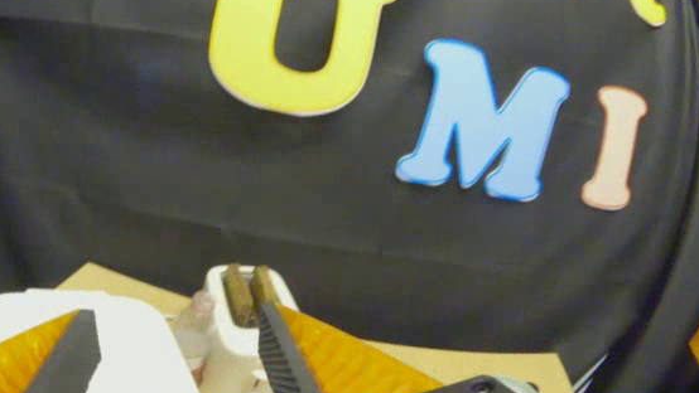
Input: Say the depth of the point at (88, 145). No need to be exact.
Output: 54 centimeters
Input: Which is closer to where the photo was taken from, the point at (321, 107) or the point at (443, 352)?
Output: The point at (321, 107)
Input: Hey, which is nearer the camera, the point at (487, 25) or the point at (297, 282)?
Output: The point at (487, 25)
Input: Give me the range from the camera to the point at (29, 207). No need to be exact.
Output: 54 centimeters
Input: From this vantage point, how far off is the point at (361, 203)? No need to be exact.
Output: 64 centimeters
Input: How much distance lies between the point at (29, 207) and the point at (361, 203), point to point? No need to be exact.
Output: 58 centimeters
Input: Say how far the point at (297, 282) is from the point at (487, 25). No need to be exact.
Output: 56 centimeters
